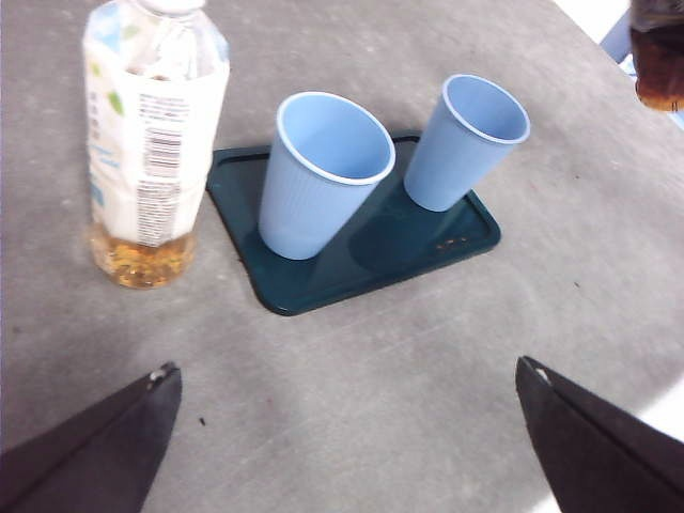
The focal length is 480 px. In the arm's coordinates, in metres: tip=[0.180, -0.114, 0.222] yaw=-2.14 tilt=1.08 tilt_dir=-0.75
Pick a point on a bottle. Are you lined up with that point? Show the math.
Bottle: pixel (155, 53)
Where the gripper would land if it went straight down: below the image
Error right in the image ≈ -0.082 m
Error up in the image ≈ 0.143 m
Image right, in the arm's axes = (cos(yaw), sin(yaw)) = (cos(-2.14), sin(-2.14)) = (-0.539, -0.842)
Image up, in the arm's axes = (-sin(yaw), cos(yaw)) = (0.842, -0.539)
Move = error right × image right + error up × image up = -0.082 × (-0.539, -0.842) + 0.143 × (0.842, -0.539) = (0.165, -0.008) m
Target = tip + move = (0.180, -0.114) + (0.165, -0.008) = (0.345, -0.122) m
Length of the move = √(0.165² + (-0.008)²) = 0.165 m
Lined up (within 0.02 m)? 0.165 ≥ 0.02, so no
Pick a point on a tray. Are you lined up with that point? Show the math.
Tray: pixel (392, 241)
Where the gripper would land if it went straight down: below the image
Error right in the image ≈ 0.103 m
Error up in the image ≈ 0.238 m
Image right, in the arm's axes = (cos(yaw), sin(yaw)) = (cos(-2.14), sin(-2.14)) = (-0.539, -0.842)
Image up, in the arm's axes = (-sin(yaw), cos(yaw)) = (0.842, -0.539)
Move = error right × image right + error up × image up = 0.103 × (-0.539, -0.842) + 0.238 × (0.842, -0.539) = (0.145, -0.215) m
Target = tip + move = (0.180, -0.114) + (0.145, -0.215) = (0.325, -0.329) m
Length of the move = √(0.145² + (-0.215)²) = 0.259 m
Lined up (within 0.02 m)? 0.259 ≥ 0.02, so no
